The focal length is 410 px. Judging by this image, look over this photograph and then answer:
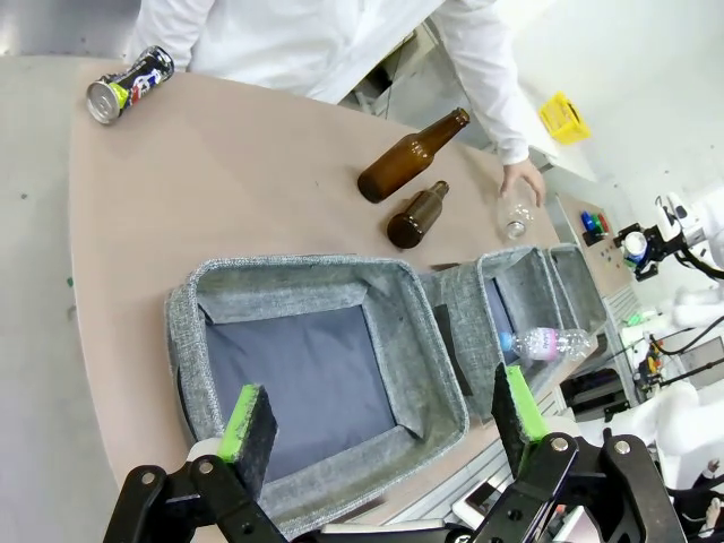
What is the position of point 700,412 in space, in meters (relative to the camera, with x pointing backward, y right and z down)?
(-0.672, 0.779, 0.310)

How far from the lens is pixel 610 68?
2.175m

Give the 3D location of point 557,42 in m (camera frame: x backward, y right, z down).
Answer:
(-1.921, 1.135, -1.369)

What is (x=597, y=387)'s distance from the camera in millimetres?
2179

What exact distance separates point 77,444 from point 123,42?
1631 mm

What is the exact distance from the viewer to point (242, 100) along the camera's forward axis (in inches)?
20.47

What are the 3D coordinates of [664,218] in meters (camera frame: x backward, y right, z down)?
(-0.691, 0.636, -0.124)

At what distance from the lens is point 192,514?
3.67 inches

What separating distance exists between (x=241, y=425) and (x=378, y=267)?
0.360 meters

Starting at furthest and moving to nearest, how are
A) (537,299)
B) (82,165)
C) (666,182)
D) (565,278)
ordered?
(666,182), (565,278), (537,299), (82,165)

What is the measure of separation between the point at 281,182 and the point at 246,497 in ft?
1.523

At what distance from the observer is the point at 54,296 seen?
978mm

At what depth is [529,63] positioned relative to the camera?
6.804ft

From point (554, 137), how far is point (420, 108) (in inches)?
30.35

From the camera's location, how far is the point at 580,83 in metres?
2.309

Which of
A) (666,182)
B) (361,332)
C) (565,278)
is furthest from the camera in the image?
(666,182)

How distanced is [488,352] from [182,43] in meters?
0.581

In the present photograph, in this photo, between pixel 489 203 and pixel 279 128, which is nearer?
pixel 279 128

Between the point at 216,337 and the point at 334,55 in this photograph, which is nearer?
the point at 216,337

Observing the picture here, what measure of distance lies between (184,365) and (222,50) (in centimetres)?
44.8

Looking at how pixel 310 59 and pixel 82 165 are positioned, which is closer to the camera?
pixel 82 165

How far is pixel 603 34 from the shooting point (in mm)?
1878

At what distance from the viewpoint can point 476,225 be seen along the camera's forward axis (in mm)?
802
